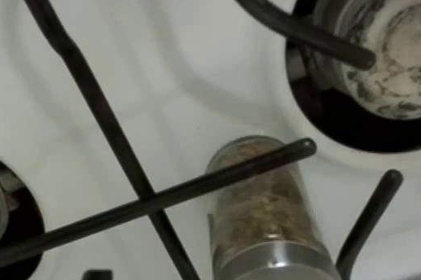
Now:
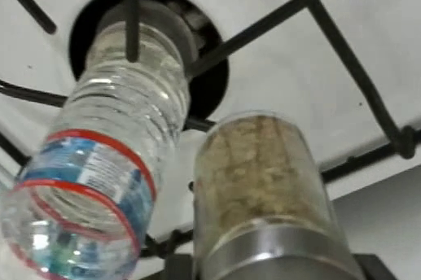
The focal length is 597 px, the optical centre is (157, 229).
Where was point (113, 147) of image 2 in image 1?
out of view
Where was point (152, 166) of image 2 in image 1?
out of view
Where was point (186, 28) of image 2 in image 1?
out of view
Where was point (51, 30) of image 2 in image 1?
out of view
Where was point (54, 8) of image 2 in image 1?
out of view
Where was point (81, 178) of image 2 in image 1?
out of view
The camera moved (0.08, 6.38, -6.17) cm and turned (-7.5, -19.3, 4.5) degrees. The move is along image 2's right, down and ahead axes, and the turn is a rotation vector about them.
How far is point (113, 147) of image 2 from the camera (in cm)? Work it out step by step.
Match in image 1: out of view, so can't triangulate
Estimated depth ~ 26.7 cm
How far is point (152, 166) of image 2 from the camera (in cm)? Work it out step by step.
Match in image 1: out of view, so can't triangulate
Estimated depth ~ 28.4 cm
